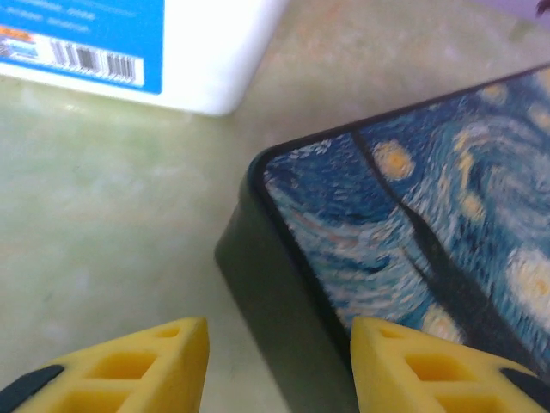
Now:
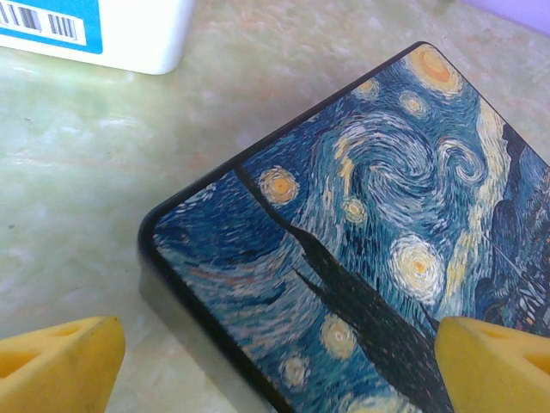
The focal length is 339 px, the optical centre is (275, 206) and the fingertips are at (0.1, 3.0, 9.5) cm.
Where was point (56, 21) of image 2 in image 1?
[115, 61]
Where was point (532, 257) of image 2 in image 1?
out of view
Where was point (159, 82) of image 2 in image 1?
[217, 123]
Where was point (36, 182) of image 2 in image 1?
[79, 243]
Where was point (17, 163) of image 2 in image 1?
[60, 219]
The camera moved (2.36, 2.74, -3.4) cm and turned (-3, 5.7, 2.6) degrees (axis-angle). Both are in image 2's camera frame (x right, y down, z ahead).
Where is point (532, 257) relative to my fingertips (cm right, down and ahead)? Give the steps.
In image 1: out of view, so can't triangulate
Depth by eye: about 18.6 cm
Right of the camera: about 14.3 cm
Down from the camera: about 2.9 cm
From the fingertips = (right, down, depth) - fingertips = (14.3, 2.9, 18.6) - (0.1, 3.0, 9.5) = (14.2, -0.1, 9.1) cm
Is that point where the fingertips would close? no
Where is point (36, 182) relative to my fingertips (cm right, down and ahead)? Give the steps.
In image 1: (79, 243)
Lens distortion: small
Without the rotation = (79, 243) rotated by (3, -5.7, -2.6) degrees = (34, 237)
Shift in y = 237 - 182 = 55 px
Pixels from centre = 237 - 206 = 31 px
Depth = (focal length * move down - pixels from centre * move ahead) / shift = (339 * 2.74 - 31 * (-3.4)) / 55 = (928.86 - (-105.4)) / 55 = 1034.26 / 55 = 18.8 cm
Right of the camera = (x - centre x) * depth / focal length = (36 - 275) * 18.8 / 339 = -13.3 cm
Down from the camera = (y - centre y) * depth / focal length = (182 - 206) * 18.8 / 339 = -1.3 cm
From the fingertips = (right, down, depth) - fingertips = (-13.3, -1.3, 18.8) - (0.1, 3.0, 9.5) = (-13.4, -4.3, 9.3) cm
Is that point where the fingertips would close? no
